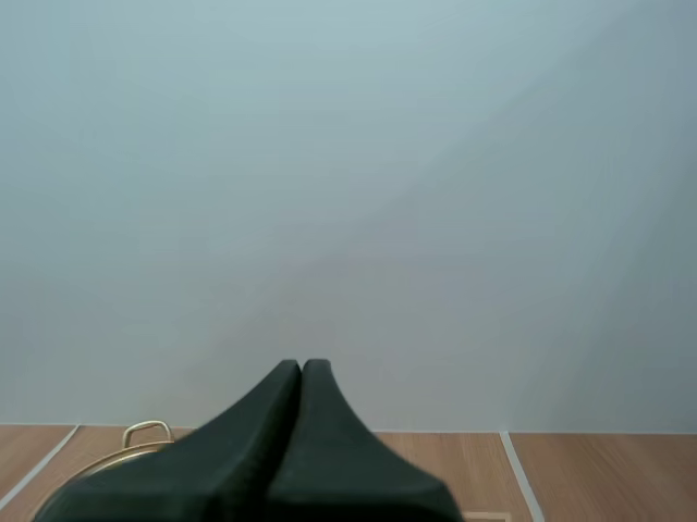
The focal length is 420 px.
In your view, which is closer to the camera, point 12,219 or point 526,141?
point 526,141

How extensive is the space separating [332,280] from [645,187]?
0.374 meters

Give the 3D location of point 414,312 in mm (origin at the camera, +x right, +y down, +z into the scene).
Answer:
(77, 61, 535)

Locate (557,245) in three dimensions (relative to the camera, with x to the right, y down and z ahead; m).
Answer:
(0.240, -0.023, 0.496)

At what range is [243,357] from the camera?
57.4 cm

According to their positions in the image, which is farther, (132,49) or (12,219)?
(12,219)

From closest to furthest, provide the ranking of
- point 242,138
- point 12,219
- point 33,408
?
1. point 242,138
2. point 12,219
3. point 33,408

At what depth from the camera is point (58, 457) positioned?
0.631 meters

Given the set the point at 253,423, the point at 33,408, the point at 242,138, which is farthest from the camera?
the point at 33,408

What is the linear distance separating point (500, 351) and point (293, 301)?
27.4 cm

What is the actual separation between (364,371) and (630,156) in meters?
0.405

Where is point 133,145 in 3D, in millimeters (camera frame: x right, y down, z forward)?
(-260, -142, 496)

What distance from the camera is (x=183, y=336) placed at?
57.1 cm

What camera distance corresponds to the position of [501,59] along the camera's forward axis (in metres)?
0.440

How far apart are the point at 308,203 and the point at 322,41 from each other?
0.577ft

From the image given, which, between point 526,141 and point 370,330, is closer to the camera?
point 526,141

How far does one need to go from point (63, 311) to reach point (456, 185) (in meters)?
0.547

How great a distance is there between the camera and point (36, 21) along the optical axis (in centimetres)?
46.2

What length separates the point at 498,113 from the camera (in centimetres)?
45.7

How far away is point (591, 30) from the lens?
426 millimetres

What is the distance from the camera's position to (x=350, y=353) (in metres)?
0.560

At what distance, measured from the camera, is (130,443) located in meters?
0.627

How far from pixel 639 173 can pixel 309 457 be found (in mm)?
533
